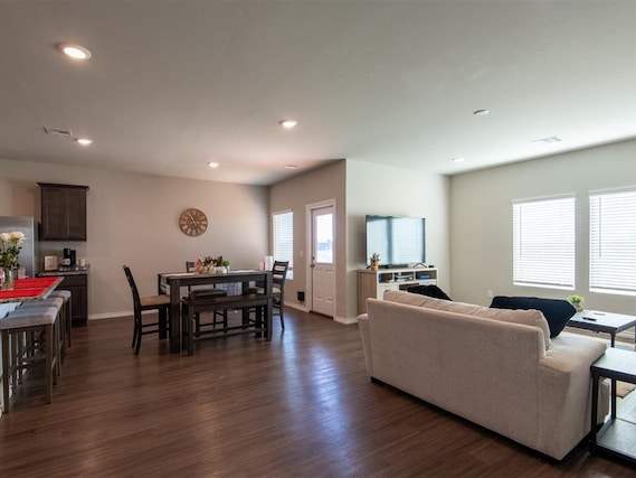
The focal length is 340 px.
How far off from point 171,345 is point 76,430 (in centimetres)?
170

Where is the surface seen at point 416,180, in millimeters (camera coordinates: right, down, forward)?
(1900, -1131, 6643)

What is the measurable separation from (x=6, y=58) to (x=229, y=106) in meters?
1.71

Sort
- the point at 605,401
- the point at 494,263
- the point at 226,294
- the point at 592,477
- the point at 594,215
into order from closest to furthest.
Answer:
the point at 592,477 → the point at 605,401 → the point at 226,294 → the point at 594,215 → the point at 494,263

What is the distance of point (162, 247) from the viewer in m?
6.50

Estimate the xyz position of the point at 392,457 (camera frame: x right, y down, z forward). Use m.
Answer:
(0.46, 1.34, 2.10)

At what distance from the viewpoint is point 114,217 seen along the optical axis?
5996 mm

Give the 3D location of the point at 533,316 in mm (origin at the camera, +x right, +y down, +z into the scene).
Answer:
(1368, 491, 2207)

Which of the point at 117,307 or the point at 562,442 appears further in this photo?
the point at 117,307

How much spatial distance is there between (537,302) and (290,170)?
4.66 meters

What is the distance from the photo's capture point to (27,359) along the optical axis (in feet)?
8.98

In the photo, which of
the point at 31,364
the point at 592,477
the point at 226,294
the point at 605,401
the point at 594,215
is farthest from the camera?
the point at 594,215

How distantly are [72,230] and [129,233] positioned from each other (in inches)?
36.1

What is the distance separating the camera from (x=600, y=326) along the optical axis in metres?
3.53

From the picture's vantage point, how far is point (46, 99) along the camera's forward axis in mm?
3053

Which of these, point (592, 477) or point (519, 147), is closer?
point (592, 477)

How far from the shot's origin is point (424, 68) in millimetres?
2726

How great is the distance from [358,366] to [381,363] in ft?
2.06

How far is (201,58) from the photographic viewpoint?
2470 millimetres

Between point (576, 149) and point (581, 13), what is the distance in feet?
12.7

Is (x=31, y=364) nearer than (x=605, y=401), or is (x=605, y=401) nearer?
(x=605, y=401)

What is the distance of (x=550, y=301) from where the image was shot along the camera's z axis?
8.30 feet

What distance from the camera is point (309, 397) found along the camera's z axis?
288 centimetres
